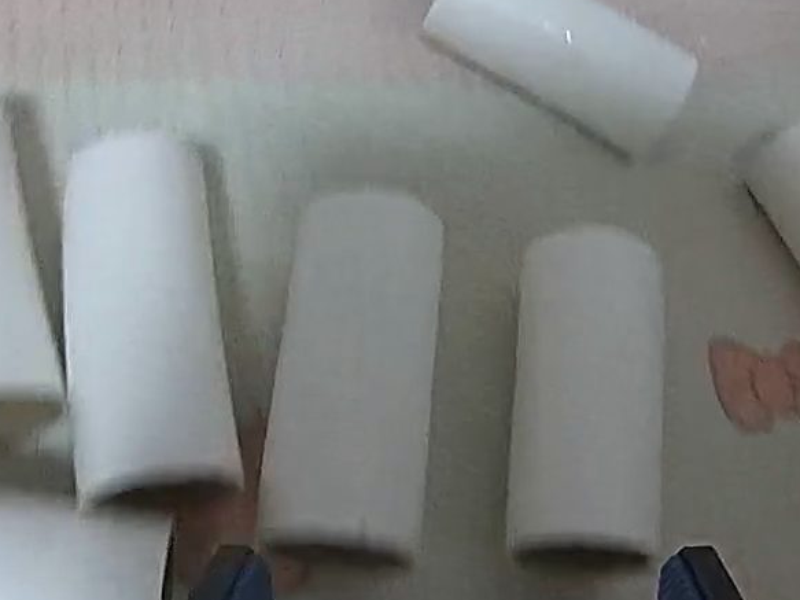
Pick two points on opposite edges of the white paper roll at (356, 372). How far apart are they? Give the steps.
True span ≈ 4.0 cm
Opposite edges: (277, 365), (432, 380)
Apparent span = √((432 − 277)² + (380 − 365)²) = 156 px
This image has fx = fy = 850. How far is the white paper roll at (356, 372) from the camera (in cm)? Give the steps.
Depth = focal length × true span ÷ apparent span = 850 × 4.0 ÷ 156 = 21.8 cm
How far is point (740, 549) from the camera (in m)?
0.253
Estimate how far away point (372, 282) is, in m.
0.222
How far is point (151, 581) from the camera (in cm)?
17.2
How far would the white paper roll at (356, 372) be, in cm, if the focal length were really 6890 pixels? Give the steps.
Depth = focal length × true span ÷ apparent span = 6890 × 4.0 ÷ 156 = 176.7 cm
